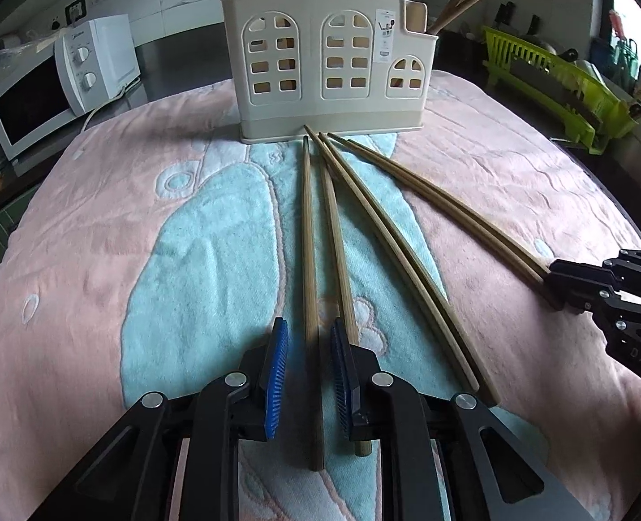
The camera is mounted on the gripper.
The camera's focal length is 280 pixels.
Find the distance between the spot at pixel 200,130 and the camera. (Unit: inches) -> 10.2 in
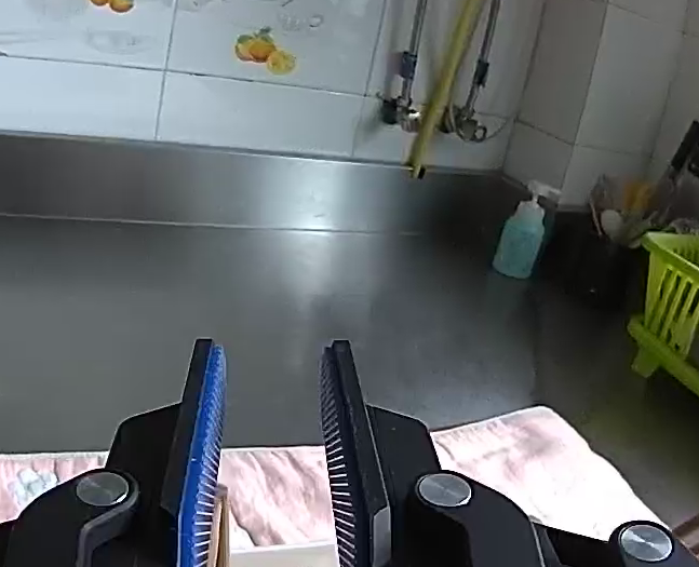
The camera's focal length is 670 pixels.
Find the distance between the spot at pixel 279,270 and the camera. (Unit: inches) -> 36.5 in
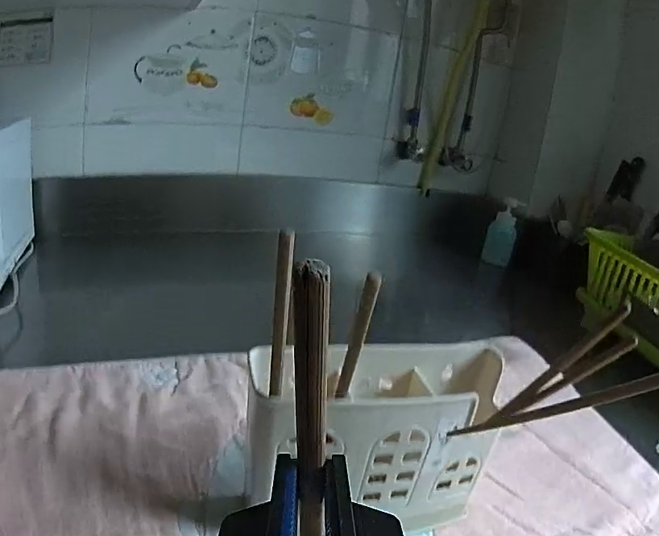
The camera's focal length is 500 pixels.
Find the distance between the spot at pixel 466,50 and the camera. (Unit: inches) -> 40.8 in
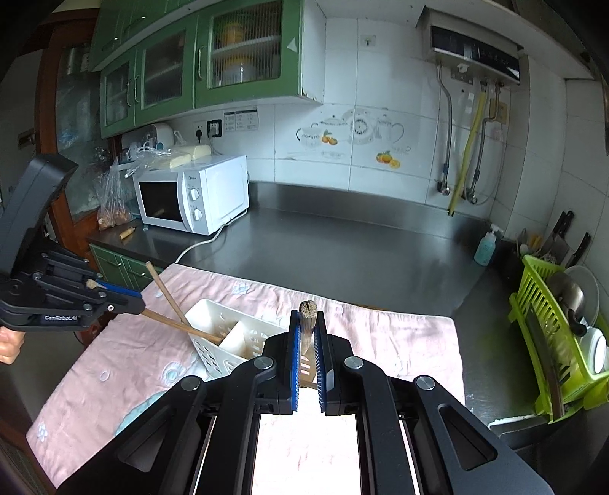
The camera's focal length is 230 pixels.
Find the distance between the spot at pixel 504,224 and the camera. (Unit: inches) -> 25.9 in
